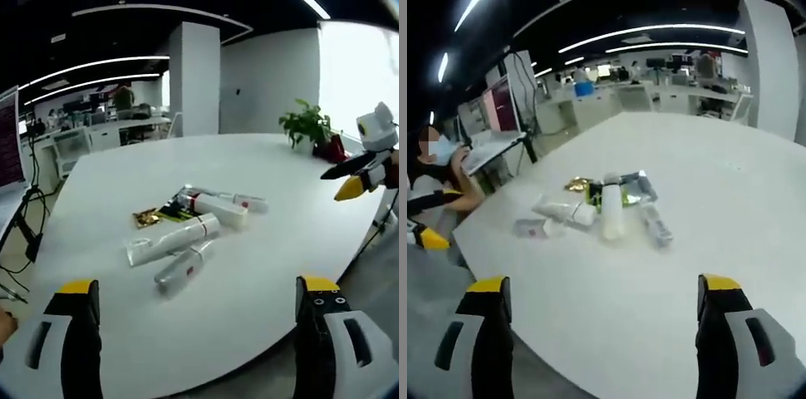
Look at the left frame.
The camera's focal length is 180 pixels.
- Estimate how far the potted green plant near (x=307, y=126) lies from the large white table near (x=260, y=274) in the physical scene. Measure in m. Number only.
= 0.980
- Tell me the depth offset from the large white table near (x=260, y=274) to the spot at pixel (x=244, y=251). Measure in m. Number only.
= 0.049
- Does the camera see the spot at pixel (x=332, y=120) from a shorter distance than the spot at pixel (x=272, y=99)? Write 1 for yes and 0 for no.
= 1
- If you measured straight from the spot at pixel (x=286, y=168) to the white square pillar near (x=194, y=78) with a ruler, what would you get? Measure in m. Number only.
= 2.569
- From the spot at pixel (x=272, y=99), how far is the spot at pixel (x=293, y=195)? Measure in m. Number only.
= 2.762
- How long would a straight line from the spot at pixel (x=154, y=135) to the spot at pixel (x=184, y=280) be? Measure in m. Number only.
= 3.335
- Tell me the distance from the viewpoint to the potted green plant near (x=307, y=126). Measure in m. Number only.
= 0.848
